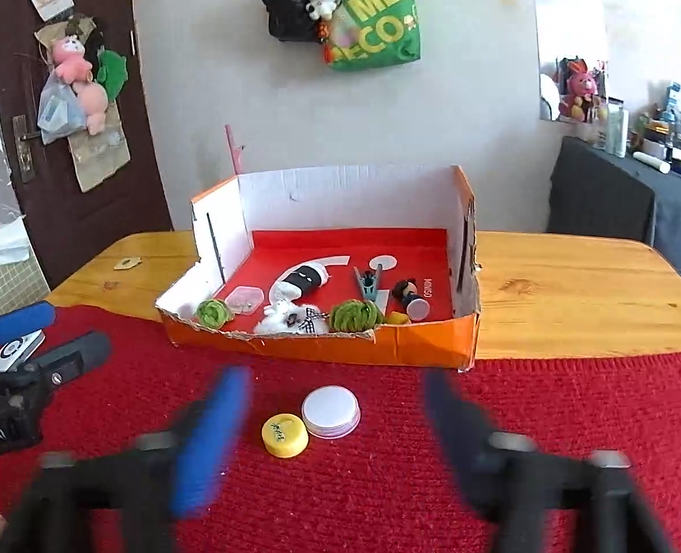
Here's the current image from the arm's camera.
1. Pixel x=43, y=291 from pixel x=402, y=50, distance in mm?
~1515 mm
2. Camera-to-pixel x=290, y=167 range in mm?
~1444 mm
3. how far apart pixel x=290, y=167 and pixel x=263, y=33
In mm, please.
~595 mm
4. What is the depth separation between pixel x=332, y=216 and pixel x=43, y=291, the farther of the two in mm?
~528 mm
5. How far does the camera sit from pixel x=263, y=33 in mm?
~1154 mm
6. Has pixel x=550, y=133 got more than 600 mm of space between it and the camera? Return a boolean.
true
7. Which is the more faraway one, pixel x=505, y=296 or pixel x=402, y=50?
pixel x=402, y=50
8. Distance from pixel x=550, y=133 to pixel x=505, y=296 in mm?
~1111 mm
